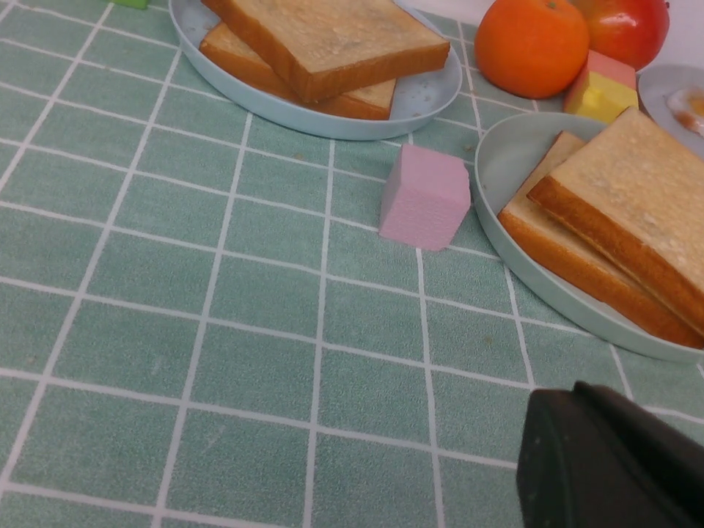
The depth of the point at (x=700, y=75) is 58 cm.
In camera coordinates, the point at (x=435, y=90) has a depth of 45 cm.
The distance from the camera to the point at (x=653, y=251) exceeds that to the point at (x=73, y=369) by 9 cm.
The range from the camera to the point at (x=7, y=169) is 31 cm.
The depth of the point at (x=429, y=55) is 42 cm.
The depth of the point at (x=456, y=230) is 35 cm.
